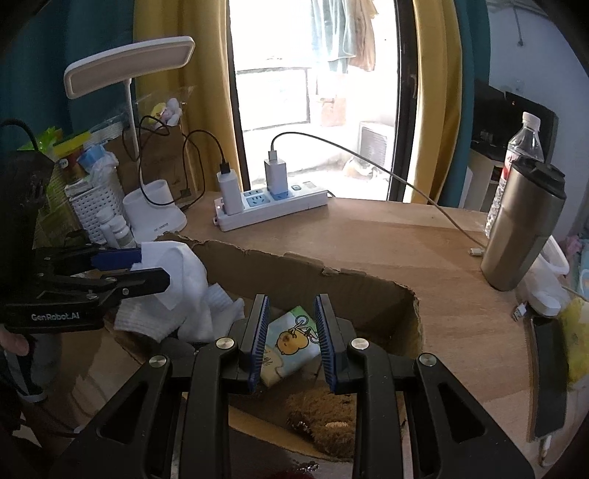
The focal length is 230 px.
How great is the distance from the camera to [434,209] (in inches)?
14.17

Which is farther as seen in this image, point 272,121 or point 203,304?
point 272,121

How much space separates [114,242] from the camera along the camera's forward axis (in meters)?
0.307

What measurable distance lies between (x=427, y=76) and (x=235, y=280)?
88.0cm

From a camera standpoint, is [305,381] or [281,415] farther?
[305,381]

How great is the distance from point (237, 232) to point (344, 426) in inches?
11.87

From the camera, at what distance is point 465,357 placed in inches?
6.03

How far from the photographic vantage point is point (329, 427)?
9.1 centimetres

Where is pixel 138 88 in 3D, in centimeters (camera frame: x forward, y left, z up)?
(35.4, 36.1, 36.3)

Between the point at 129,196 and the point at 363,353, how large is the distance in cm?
42.6

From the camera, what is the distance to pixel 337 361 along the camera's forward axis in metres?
0.071

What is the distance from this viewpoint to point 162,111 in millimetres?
327

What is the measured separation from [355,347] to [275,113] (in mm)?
1839

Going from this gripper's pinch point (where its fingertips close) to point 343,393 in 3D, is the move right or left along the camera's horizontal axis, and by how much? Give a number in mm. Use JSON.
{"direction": "right", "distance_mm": 17}

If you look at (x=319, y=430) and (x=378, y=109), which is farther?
(x=378, y=109)

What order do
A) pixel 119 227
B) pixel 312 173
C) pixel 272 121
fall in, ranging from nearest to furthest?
pixel 119 227
pixel 272 121
pixel 312 173

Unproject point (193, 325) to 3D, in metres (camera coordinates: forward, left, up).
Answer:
(0.167, 0.080, -0.069)

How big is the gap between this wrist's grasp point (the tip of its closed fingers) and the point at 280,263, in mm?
64

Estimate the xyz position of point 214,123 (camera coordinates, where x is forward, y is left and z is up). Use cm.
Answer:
(43.8, 16.9, 26.3)

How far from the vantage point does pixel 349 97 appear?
1287mm

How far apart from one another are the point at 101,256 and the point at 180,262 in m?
0.082

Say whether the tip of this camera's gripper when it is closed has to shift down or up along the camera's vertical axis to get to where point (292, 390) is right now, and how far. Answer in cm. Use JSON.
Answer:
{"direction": "down", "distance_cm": 8.6}

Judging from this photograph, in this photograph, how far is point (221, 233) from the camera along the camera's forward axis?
0.347 m

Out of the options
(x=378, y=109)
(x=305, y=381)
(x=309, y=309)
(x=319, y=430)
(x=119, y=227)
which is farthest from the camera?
(x=378, y=109)

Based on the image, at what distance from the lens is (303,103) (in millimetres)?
1462

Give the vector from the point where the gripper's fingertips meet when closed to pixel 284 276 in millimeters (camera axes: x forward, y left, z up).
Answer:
(68, 7, 6)

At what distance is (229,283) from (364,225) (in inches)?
8.55
